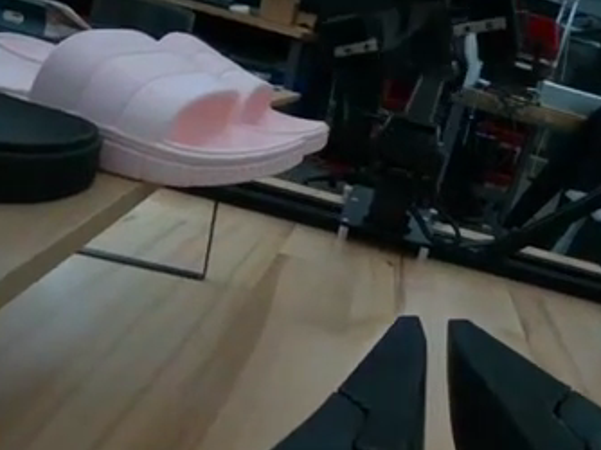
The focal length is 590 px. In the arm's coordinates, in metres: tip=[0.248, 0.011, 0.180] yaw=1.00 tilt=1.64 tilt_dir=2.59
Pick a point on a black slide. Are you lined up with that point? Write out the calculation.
Black slide: pixel (26, 146)
Spot straight below the gripper: below the image
Offset right in the image ≈ -0.157 m
Offset up in the image ≈ 0.139 m
Image right, in the arm's axes = (cos(yaw), sin(yaw)) = (cos(1.00), sin(1.00)) = (0.540, 0.841)
Image up, in the arm's axes = (-sin(yaw), cos(yaw)) = (-0.841, 0.540)
Move = offset right × image right + offset up × image up = -0.157 × (0.540, 0.841) + 0.139 × (-0.841, 0.540) = (-0.202, -0.057) m
Target = tip + move = (0.248, 0.011) + (-0.202, -0.057) = (0.046, -0.046) m
Length of the move = √((-0.202)² + (-0.057)²) = 0.210 m
Lined up (within 0.02 m)? 0.210 ≥ 0.02, so no
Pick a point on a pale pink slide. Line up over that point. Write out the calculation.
Pale pink slide: pixel (161, 107)
Spot straight below the gripper: below the image
Offset right in the image ≈ -0.131 m
Offset up in the image ≈ 0.211 m
Image right, in the arm's axes = (cos(yaw), sin(yaw)) = (cos(1.00), sin(1.00)) = (0.540, 0.841)
Image up, in the arm's axes = (-sin(yaw), cos(yaw)) = (-0.841, 0.540)
Move = offset right × image right + offset up × image up = -0.131 × (0.540, 0.841) + 0.211 × (-0.841, 0.540) = (-0.248, 0.004) m
Target = tip + move = (0.248, 0.011) + (-0.248, 0.004) = (0.000, 0.015) m
Length of the move = √((-0.248)² + 0.004²) = 0.248 m
Lined up to begin with (within 0.02 m)? 0.248 ≥ 0.02, so no
